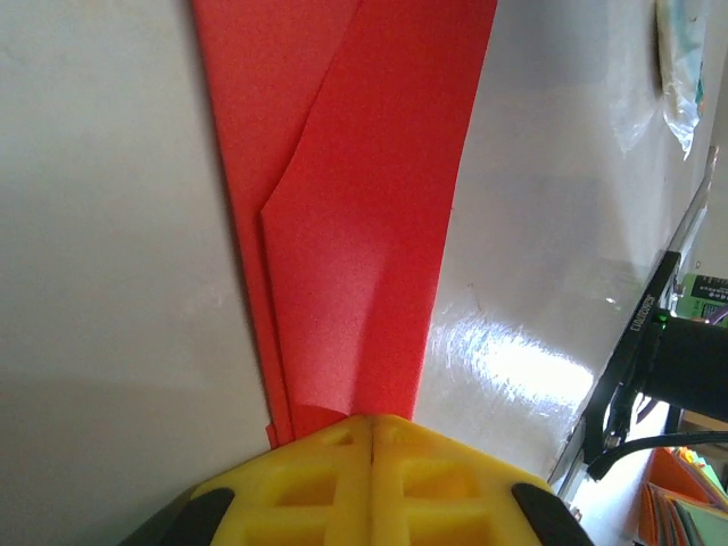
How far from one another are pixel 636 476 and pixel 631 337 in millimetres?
305

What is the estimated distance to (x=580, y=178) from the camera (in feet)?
0.560

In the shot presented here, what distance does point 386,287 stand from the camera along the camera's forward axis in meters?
0.090

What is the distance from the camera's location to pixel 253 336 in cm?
7.0

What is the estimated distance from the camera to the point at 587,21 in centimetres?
14.4

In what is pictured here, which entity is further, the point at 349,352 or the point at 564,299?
the point at 564,299

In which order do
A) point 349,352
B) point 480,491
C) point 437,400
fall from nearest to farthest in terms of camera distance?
point 480,491 < point 349,352 < point 437,400

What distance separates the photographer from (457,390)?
0.422 ft

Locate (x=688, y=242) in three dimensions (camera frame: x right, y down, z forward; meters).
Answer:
(0.330, -0.030, 0.450)

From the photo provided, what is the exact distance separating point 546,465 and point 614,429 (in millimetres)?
102

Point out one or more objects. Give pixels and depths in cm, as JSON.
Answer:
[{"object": "paper", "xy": [364, 228], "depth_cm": 8.2}]

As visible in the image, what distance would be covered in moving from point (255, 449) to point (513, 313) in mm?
101

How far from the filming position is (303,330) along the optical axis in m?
0.076

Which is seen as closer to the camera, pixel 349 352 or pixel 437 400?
pixel 349 352

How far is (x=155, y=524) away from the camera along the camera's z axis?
64 millimetres

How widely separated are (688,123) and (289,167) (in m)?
0.256

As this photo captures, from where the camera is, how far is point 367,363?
0.298 ft

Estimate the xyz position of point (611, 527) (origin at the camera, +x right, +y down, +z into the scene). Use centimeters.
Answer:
(24.1, 24.9, 43.3)
